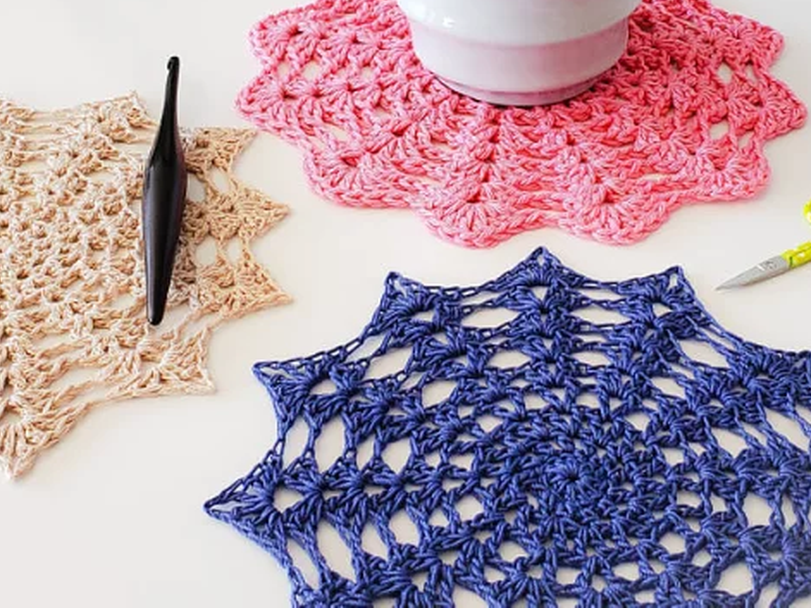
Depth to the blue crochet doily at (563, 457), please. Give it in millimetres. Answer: 808 mm
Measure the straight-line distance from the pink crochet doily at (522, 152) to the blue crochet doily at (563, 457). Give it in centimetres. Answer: 19.2 cm
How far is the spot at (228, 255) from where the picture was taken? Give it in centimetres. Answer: 90.0 cm
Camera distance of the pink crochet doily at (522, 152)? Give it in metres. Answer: 0.959 m
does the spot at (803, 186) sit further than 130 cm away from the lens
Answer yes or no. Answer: No
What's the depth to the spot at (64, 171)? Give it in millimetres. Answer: 940 mm
